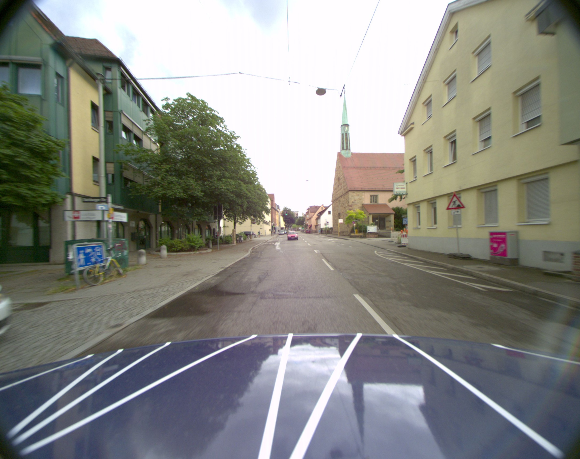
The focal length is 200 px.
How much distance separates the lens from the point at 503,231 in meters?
7.55

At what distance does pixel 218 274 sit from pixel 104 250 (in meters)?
3.88

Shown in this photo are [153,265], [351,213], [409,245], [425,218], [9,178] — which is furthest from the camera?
[351,213]

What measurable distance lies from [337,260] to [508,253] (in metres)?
6.41

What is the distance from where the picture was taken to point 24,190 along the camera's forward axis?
692 cm

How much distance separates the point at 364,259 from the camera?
11335 mm

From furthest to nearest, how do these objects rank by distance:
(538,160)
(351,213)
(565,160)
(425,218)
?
(351,213) > (425,218) > (538,160) > (565,160)

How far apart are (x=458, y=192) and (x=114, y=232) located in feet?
67.0

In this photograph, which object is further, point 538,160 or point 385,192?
point 385,192

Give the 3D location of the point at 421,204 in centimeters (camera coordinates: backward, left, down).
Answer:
(-1253, -802, -170)

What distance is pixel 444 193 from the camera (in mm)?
10329

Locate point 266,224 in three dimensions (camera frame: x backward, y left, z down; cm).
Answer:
(-5444, 668, -208)

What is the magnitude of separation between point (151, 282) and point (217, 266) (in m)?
3.04

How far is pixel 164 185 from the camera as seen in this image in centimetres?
1209

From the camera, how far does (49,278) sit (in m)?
7.83

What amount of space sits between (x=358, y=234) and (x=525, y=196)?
1029 inches

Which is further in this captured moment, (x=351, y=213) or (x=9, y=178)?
(x=351, y=213)

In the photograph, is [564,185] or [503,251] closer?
[564,185]

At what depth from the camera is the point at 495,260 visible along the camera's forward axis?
7.54 metres

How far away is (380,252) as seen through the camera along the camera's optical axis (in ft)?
46.2

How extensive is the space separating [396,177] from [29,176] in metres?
48.1

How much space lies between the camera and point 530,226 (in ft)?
22.7

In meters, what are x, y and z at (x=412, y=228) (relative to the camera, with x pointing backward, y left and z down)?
(-13.55, -8.09, -0.19)
